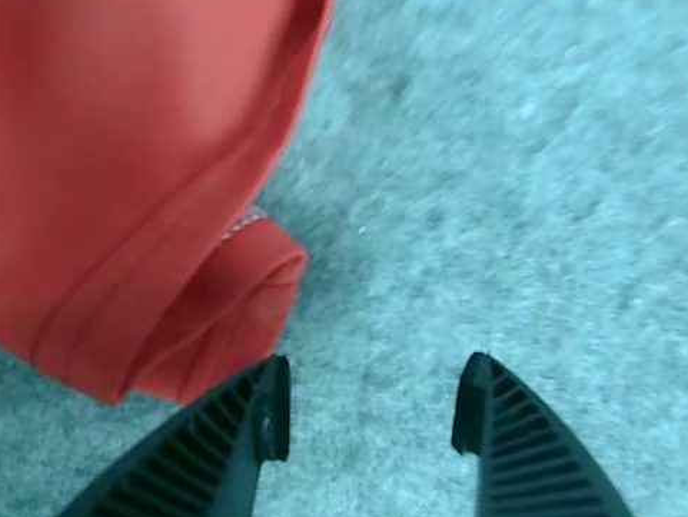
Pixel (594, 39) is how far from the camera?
around 0.191 m
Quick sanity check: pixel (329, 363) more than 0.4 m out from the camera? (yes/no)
no
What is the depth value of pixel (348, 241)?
around 0.183 m
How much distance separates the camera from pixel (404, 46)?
around 0.191 m
